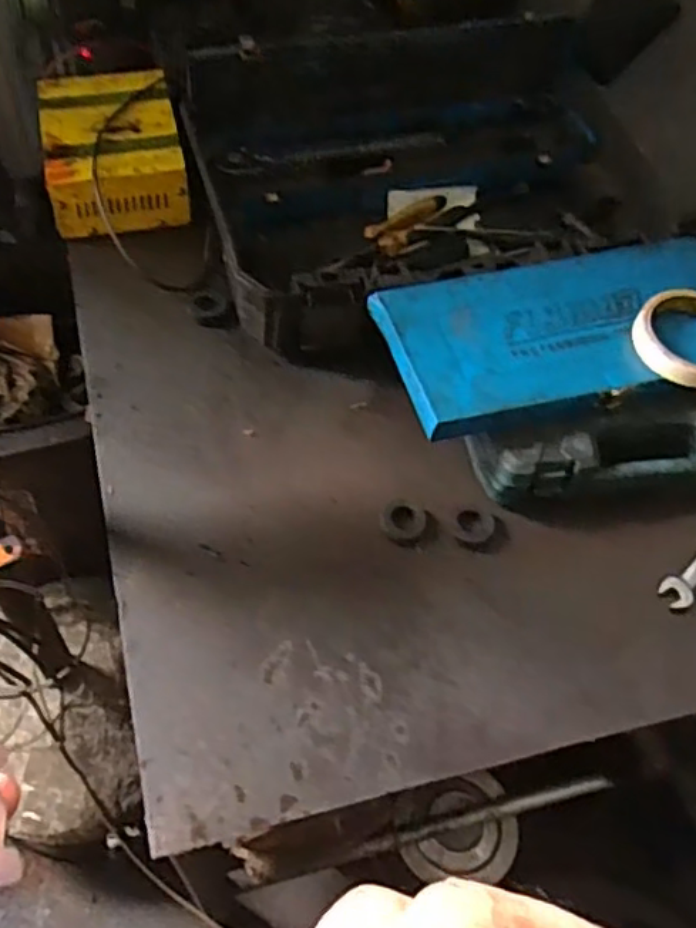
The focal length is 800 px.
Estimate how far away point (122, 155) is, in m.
0.821
